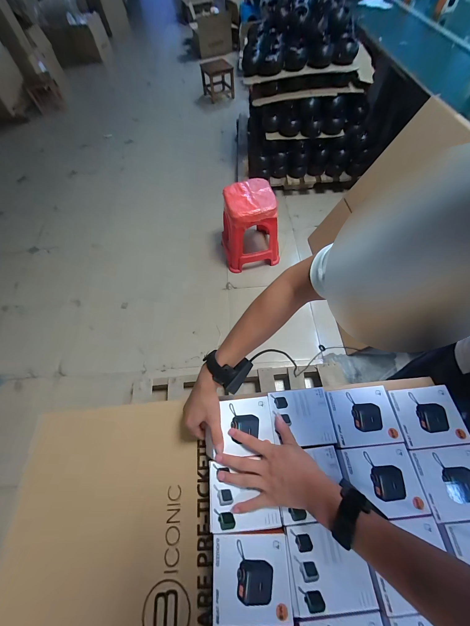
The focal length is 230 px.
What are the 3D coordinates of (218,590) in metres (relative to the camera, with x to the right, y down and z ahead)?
(-0.024, 0.402, 0.336)

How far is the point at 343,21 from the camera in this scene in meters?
1.398

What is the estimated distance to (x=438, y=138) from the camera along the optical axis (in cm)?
105.1

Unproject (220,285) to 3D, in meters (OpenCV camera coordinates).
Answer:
(-0.091, -0.168, 1.441)

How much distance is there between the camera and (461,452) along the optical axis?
391mm

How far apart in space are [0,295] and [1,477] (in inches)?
41.47

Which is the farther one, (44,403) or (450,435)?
(44,403)

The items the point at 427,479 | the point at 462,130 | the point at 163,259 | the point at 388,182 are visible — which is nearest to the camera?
the point at 427,479

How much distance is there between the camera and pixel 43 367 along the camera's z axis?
4.104ft

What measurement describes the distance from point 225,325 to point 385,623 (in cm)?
113.6

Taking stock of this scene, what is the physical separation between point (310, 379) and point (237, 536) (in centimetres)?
90.1

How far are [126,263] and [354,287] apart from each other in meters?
1.635

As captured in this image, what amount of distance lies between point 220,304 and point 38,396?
41.70 inches

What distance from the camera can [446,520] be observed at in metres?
0.354

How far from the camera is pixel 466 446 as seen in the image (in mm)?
393

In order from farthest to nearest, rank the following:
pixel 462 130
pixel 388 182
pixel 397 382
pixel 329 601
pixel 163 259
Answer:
1. pixel 163 259
2. pixel 388 182
3. pixel 462 130
4. pixel 397 382
5. pixel 329 601

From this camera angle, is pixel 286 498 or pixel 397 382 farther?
pixel 397 382

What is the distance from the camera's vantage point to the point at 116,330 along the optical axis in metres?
1.363

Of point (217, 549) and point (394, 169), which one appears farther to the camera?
point (394, 169)

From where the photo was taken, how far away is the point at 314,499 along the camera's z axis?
0.336m

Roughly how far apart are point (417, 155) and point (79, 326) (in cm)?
198.7

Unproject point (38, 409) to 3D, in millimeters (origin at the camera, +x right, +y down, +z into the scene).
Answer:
(-981, 484, 1160)

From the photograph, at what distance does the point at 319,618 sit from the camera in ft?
1.040
